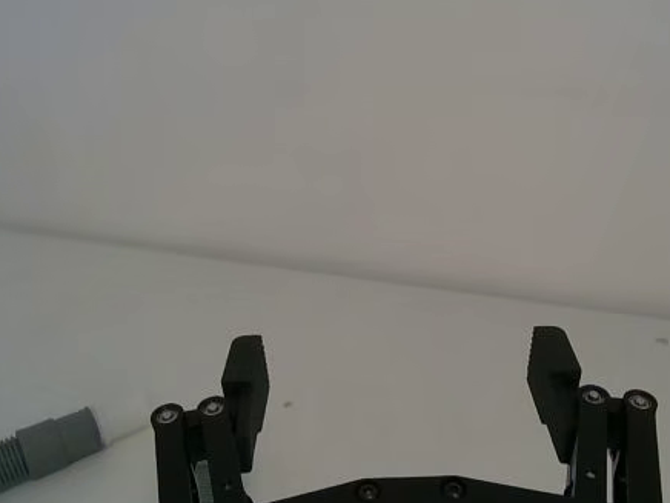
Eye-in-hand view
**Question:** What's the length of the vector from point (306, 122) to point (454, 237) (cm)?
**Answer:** Roughly 14.0 cm

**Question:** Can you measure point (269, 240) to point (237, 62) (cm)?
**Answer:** Roughly 14.3 cm

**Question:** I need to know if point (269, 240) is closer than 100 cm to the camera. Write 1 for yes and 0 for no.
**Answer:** 1

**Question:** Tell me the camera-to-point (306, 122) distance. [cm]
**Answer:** Roughly 44.9 cm

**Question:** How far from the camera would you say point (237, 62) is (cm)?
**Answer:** Roughly 44.2 cm

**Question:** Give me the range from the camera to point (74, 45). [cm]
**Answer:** Roughly 47.3 cm

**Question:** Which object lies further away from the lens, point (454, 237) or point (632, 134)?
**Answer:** Point (454, 237)

